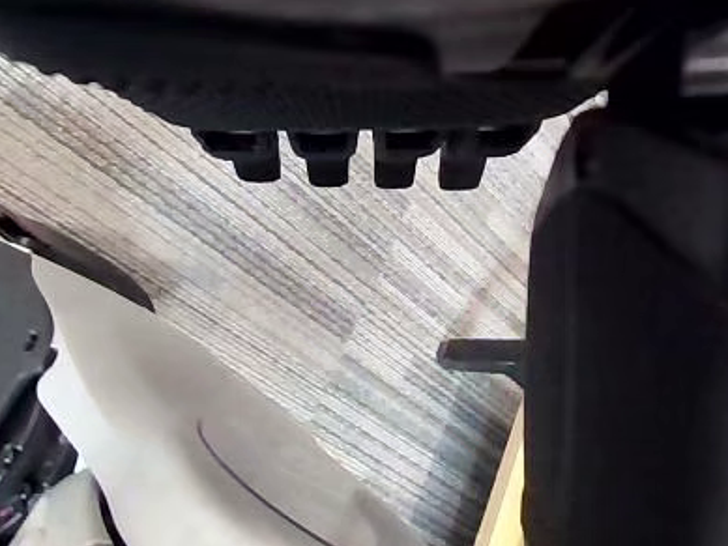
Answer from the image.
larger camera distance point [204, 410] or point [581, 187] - Point [204, 410]
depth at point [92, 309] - 0.141 meters
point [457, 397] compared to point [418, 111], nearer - Point [418, 111]
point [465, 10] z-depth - 0.048 meters
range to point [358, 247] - 0.522 meters
